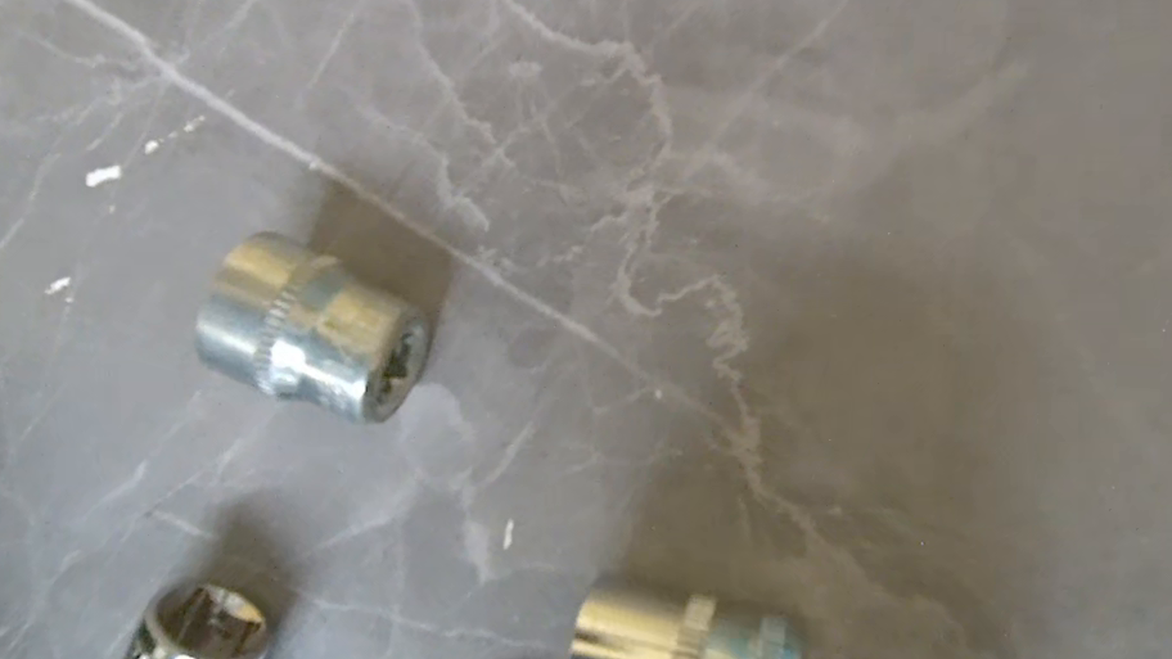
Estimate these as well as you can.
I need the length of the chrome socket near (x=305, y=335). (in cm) Around 2.7 cm long.
